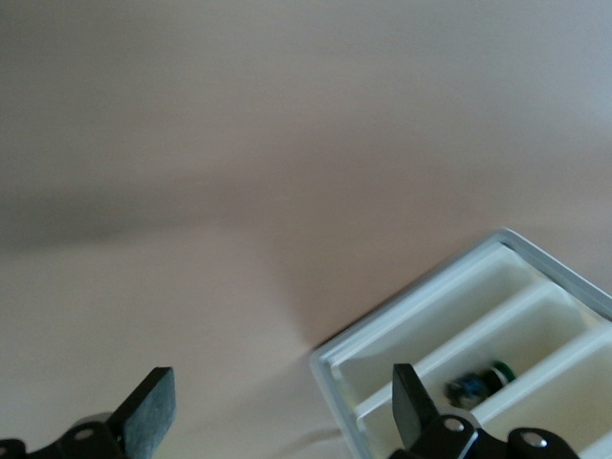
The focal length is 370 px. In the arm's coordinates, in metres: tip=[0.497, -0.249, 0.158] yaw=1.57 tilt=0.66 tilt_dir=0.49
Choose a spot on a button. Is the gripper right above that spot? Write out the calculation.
Button: at (478, 382)
Going straight down, the gripper lands at: (219, 193)
Offset right in the image ≈ 0.245 m
Offset up in the image ≈ -0.260 m
Image right, in the arm's axes = (cos(yaw), sin(yaw)) = (cos(1.57), sin(1.57)) = (0.001, 1.000)
Image up, in the arm's axes = (-sin(yaw), cos(yaw)) = (-1.000, 0.001)
Move = offset right · image right + offset up · image up = 0.245 · (0.001, 1.000) + (-0.260) · (-1.000, 0.001) = (0.260, 0.245) m
Target = tip + move = (0.497, -0.249) + (0.260, 0.245) = (0.757, -0.004) m
Distance to move = √(0.260² + 0.245²) = 0.357 m
Lined up (within 0.02 m)? 0.357 ≥ 0.02, so no
